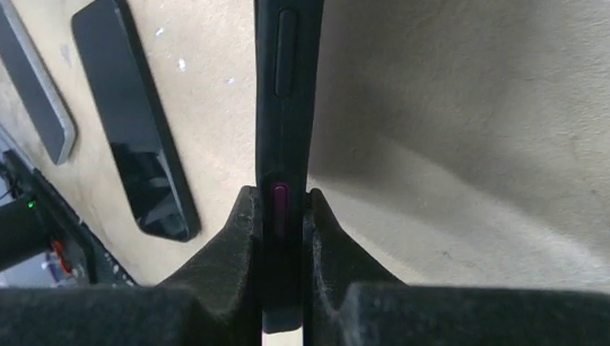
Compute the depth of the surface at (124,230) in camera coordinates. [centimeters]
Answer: 38.7
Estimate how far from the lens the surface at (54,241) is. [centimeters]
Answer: 49.8
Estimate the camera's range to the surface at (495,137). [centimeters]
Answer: 14.1
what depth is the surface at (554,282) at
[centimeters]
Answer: 14.6
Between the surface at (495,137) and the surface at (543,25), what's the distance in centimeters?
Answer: 3.4
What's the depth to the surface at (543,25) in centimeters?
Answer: 12.0
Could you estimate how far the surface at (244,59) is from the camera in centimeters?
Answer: 20.4
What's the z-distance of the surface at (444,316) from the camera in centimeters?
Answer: 3.4
